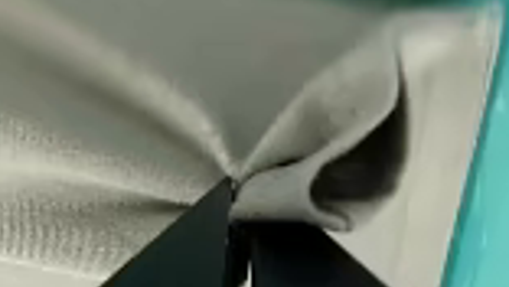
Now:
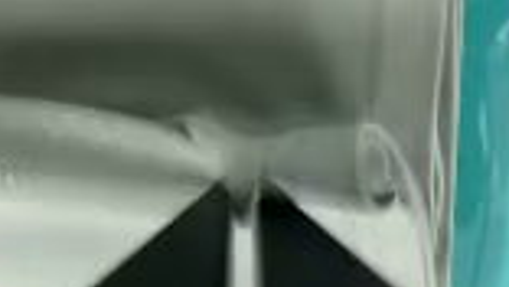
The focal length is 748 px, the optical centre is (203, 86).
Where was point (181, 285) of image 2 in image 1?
on the gripper
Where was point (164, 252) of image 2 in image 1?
on the gripper
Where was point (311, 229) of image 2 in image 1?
on the gripper
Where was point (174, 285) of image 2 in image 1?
on the gripper
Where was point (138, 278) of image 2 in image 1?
on the gripper
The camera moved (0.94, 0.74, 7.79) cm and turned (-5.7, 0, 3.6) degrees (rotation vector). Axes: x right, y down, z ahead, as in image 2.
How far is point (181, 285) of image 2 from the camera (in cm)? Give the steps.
Same point in image 1: it moves with the camera, so can't triangulate
Estimated depth ≈ 11.4 cm
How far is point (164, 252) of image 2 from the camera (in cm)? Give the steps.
Same point in image 1: it moves with the camera, so can't triangulate
Estimated depth ≈ 12.5 cm
